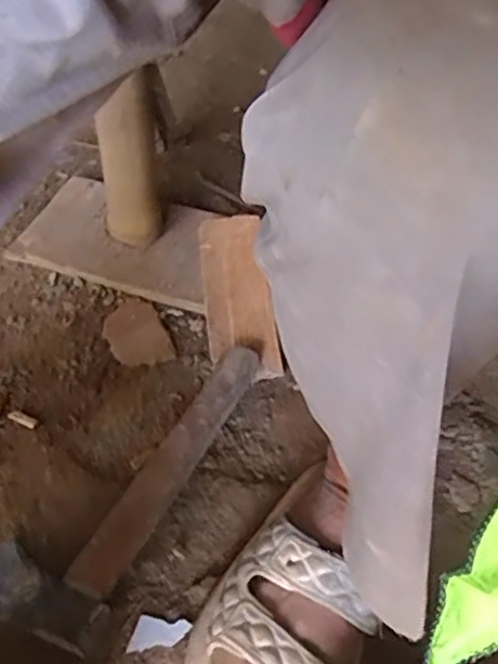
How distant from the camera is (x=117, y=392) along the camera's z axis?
660 mm

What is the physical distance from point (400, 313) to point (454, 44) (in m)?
0.083

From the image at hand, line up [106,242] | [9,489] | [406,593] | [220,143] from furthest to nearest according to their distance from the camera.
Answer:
[220,143], [106,242], [9,489], [406,593]

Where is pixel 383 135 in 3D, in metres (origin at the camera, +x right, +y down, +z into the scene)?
(0.039, -0.057, 0.193)

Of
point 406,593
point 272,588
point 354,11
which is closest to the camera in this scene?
point 354,11

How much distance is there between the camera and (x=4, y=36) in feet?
0.641

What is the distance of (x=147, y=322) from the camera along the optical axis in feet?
2.392

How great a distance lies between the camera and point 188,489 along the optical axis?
0.578 metres

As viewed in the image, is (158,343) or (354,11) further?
(158,343)

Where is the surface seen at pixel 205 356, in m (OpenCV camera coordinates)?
(-0.046, 0.026, 0.711)

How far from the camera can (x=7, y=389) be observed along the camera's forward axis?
0.636 metres

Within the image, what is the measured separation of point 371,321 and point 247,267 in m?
0.527

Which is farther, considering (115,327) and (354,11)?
(115,327)

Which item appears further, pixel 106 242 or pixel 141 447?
pixel 106 242

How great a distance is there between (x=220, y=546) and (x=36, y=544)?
14.4cm

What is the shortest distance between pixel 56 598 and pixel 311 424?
0.276 m

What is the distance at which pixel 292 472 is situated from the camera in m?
0.608

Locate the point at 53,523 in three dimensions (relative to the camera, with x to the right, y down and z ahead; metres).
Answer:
(-0.157, 0.153, 0.546)

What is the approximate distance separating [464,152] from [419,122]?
0.015 meters

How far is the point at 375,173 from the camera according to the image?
0.198m

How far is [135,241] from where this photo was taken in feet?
2.610

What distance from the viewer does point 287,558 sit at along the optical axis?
1.552 ft
